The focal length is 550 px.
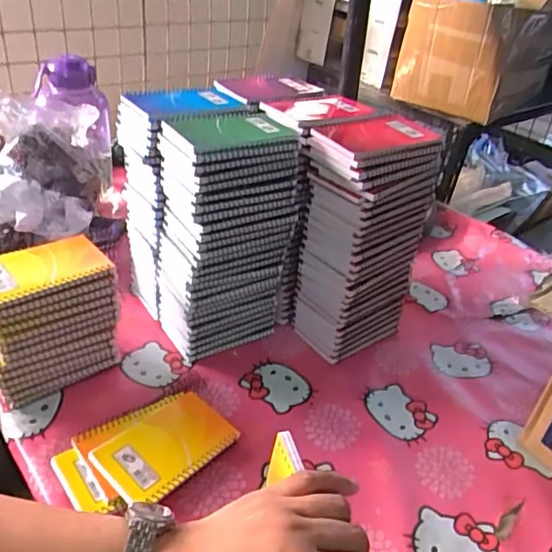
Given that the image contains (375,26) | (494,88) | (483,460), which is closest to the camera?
(483,460)

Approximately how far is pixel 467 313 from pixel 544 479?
29.1cm

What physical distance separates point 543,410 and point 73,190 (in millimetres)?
675

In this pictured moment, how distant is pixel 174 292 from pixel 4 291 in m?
0.19

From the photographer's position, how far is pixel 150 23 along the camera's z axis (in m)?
1.10

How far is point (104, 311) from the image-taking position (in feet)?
2.00

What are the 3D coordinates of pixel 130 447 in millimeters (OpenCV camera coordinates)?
(-144, 170, 542)

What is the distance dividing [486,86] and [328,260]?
621mm

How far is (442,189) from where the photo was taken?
1168 millimetres

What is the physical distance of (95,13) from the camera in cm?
101.1

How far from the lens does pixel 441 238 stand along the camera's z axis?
1.04m

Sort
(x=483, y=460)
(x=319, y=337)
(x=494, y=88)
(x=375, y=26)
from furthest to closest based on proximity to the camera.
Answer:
(x=375, y=26)
(x=494, y=88)
(x=319, y=337)
(x=483, y=460)

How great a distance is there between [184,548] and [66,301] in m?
0.34

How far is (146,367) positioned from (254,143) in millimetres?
304

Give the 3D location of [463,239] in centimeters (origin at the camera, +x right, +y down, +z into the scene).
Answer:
(35.2, -6.8, 102.5)

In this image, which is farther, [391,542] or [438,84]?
[438,84]

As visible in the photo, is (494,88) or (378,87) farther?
(378,87)

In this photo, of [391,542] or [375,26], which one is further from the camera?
[375,26]

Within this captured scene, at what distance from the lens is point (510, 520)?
55.2 centimetres

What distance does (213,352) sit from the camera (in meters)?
0.70

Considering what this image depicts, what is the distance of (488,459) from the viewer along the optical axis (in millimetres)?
611

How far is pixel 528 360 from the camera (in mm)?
759

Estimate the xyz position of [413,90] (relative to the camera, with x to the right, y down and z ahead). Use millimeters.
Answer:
(291, -392, 1159)
